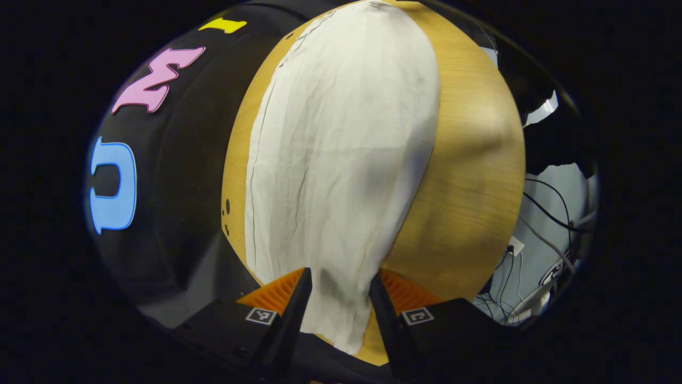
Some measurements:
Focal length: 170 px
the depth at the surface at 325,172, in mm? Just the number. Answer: 177
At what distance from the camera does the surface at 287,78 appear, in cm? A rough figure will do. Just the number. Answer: 25
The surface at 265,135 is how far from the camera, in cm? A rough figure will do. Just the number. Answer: 29
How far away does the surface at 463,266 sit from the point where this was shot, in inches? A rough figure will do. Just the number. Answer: 4
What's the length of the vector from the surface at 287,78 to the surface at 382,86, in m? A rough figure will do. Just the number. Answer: 0.24
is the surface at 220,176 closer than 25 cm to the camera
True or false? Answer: False.
